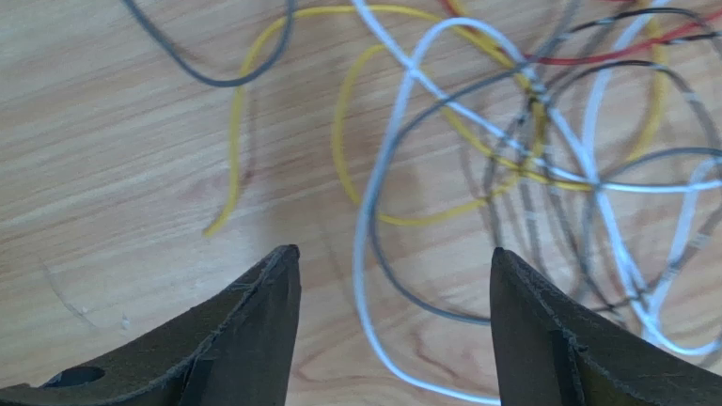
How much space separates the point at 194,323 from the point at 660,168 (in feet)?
0.52

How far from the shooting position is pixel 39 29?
0.586ft

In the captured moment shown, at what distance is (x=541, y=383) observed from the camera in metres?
0.09

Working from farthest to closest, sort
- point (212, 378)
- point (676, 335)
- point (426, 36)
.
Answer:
1. point (676, 335)
2. point (426, 36)
3. point (212, 378)

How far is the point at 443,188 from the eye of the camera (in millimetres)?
192

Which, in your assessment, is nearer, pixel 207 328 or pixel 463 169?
pixel 207 328

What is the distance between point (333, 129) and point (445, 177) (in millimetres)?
38

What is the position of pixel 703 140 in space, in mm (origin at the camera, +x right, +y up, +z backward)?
(111, 20, -189)

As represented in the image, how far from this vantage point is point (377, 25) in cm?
18.0

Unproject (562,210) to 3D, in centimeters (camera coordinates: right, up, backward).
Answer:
(6.5, -0.3, -19.4)

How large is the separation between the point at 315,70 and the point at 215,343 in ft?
0.37

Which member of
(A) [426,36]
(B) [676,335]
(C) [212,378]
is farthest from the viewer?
(B) [676,335]

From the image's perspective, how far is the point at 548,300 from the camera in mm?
106

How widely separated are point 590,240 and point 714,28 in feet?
0.25

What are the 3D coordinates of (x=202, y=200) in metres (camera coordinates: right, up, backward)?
(-0.048, 0.001, -0.191)

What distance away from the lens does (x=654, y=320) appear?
0.667 feet

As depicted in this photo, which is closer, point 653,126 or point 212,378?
point 212,378

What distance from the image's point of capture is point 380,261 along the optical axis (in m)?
0.20

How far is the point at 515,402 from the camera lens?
4.43 inches

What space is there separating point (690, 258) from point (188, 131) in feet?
0.55

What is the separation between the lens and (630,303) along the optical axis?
20.1 centimetres

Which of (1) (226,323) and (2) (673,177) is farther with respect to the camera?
(2) (673,177)
